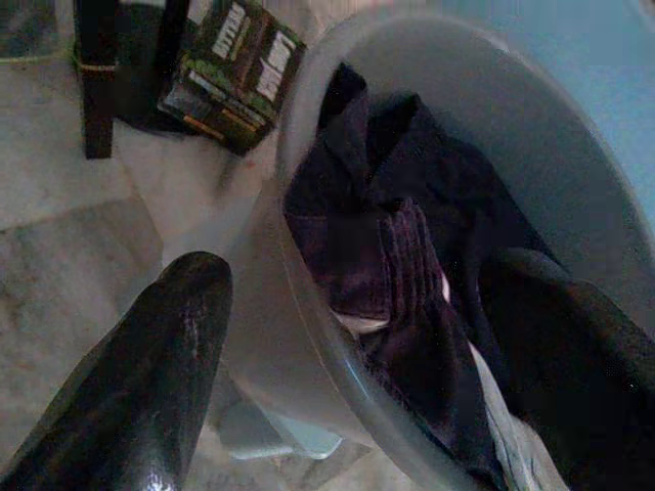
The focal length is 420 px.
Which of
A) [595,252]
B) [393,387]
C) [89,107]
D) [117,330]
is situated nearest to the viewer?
[117,330]

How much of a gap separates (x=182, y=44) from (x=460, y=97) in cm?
57.8

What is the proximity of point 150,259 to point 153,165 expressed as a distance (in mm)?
178

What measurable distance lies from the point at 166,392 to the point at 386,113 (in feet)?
0.993

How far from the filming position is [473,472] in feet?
0.438

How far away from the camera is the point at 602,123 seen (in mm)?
354

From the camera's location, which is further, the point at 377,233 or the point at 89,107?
the point at 89,107

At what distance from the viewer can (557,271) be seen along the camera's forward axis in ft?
0.278

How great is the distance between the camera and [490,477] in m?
0.134

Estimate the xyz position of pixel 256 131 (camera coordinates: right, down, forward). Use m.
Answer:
(-0.137, -0.206, 0.775)

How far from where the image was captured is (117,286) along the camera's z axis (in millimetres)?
655

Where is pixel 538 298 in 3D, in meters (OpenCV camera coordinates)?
(0.040, 0.011, 0.081)

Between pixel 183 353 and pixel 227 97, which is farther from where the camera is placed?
pixel 227 97

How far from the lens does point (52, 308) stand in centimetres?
60.4

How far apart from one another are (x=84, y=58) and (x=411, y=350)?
53.8 cm

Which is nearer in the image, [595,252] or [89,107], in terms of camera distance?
[595,252]

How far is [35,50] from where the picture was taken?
2.296 feet

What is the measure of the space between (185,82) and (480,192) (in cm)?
53.1

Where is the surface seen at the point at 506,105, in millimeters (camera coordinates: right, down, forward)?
(143, -111, 339)

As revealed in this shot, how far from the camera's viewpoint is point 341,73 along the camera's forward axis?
0.647ft

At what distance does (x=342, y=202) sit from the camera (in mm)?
161

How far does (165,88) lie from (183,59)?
8.4cm

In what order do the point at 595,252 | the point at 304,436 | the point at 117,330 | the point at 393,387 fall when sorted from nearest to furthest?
the point at 117,330 < the point at 393,387 < the point at 595,252 < the point at 304,436
